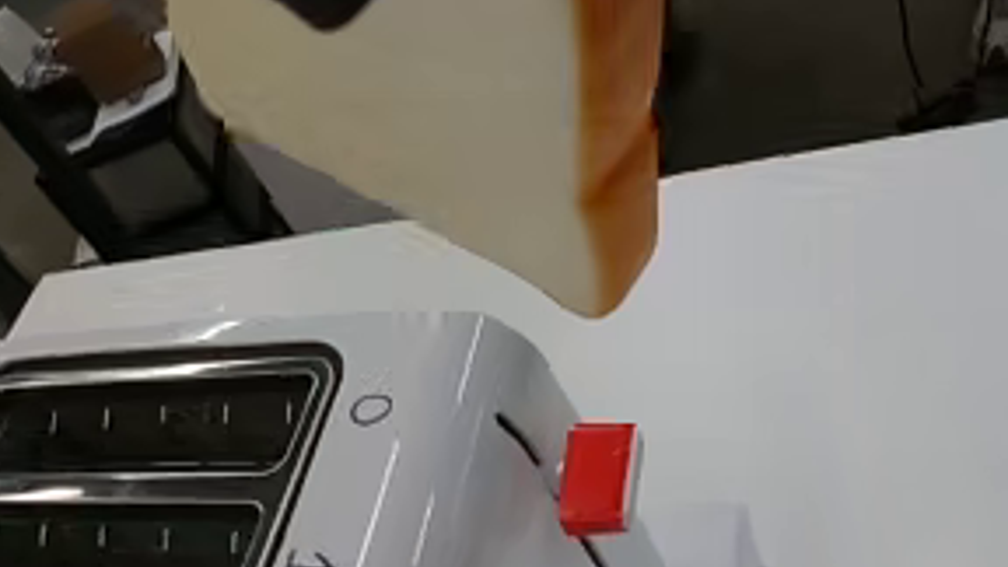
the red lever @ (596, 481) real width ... 2.1 centimetres
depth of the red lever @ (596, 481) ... 30.8 centimetres
